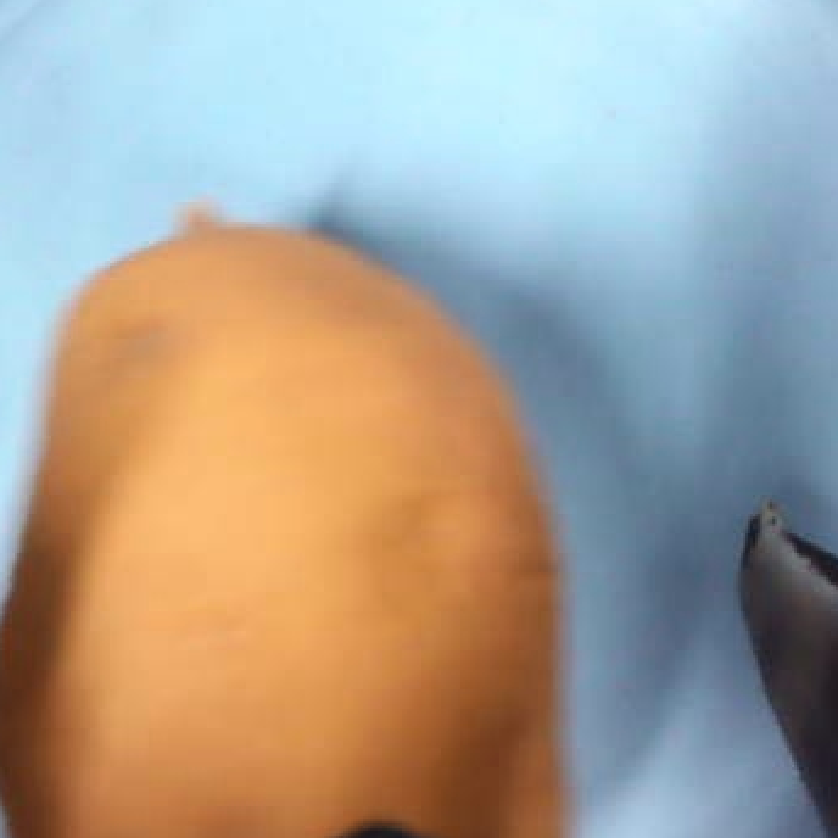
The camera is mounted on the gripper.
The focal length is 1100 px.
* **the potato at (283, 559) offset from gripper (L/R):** 7 mm to the left
